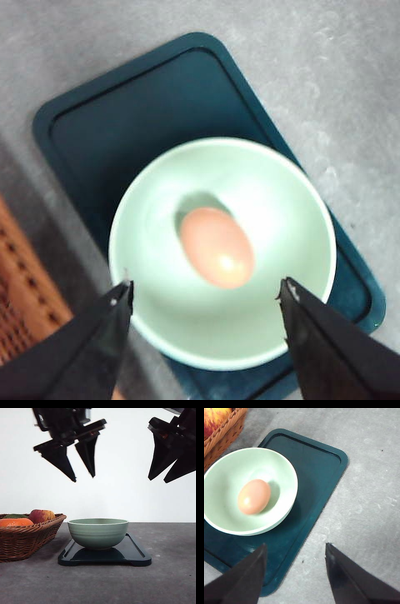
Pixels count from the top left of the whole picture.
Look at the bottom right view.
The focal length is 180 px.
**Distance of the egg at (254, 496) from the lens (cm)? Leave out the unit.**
25.7

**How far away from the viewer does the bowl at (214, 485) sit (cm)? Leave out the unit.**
26.2

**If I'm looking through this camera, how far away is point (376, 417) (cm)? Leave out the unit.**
37.0

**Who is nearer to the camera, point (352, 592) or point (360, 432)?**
point (352, 592)

